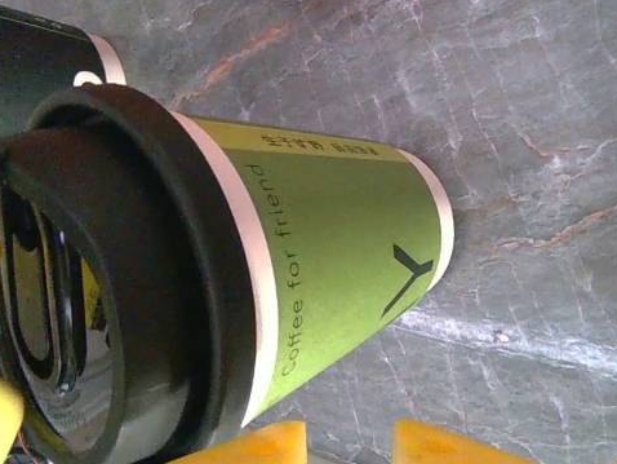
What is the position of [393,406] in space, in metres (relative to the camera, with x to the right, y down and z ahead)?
(0.036, 0.075, 0.211)

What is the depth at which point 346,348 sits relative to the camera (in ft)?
0.42

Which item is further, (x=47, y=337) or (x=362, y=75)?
(x=362, y=75)

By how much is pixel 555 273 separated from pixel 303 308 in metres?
0.10

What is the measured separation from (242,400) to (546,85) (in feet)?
0.44

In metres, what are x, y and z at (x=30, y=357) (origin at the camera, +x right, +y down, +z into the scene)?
(-0.061, 0.028, 0.114)

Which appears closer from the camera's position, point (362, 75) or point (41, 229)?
point (41, 229)

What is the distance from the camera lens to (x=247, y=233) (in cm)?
9.5

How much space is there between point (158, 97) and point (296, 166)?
179 mm

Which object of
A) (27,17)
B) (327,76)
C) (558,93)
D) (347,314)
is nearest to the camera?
(347,314)

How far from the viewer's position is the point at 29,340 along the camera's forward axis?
0.11 m

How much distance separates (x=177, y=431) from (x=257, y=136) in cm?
6.4

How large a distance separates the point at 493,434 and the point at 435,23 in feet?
0.50

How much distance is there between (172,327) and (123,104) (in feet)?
0.14

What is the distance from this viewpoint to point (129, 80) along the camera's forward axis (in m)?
0.28

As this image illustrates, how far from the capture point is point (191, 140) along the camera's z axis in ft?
0.32

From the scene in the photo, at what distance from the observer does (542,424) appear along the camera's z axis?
0.565 feet

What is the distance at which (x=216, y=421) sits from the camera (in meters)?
0.09

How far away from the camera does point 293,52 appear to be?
0.701 feet

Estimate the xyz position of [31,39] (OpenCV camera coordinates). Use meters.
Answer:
(-0.126, -0.088, 0.244)

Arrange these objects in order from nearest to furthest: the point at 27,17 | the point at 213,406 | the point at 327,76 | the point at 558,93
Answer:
the point at 213,406 → the point at 558,93 → the point at 327,76 → the point at 27,17

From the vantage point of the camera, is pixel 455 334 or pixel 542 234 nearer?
pixel 542 234

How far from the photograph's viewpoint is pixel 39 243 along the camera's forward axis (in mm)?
103
